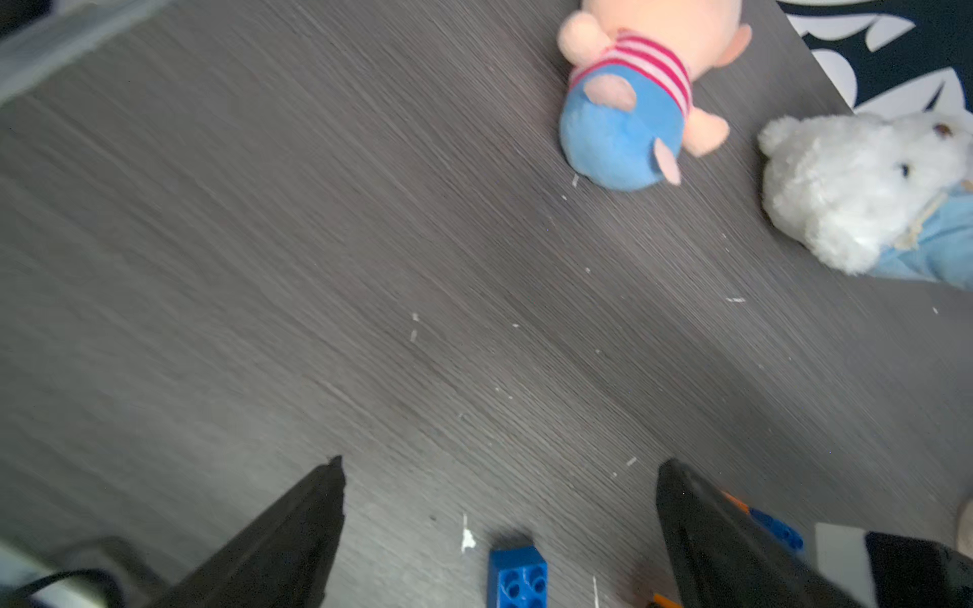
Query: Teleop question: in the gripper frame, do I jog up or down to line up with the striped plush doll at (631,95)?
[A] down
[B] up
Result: B
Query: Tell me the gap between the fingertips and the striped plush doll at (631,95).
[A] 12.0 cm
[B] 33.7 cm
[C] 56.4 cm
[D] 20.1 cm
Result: D
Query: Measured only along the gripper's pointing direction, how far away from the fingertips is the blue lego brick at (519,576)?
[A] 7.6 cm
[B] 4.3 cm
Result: B
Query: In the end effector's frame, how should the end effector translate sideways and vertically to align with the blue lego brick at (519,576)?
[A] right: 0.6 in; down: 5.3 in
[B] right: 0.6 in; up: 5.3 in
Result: A
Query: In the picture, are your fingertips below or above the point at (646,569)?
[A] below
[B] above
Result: B
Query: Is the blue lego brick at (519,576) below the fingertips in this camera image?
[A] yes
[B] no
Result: A
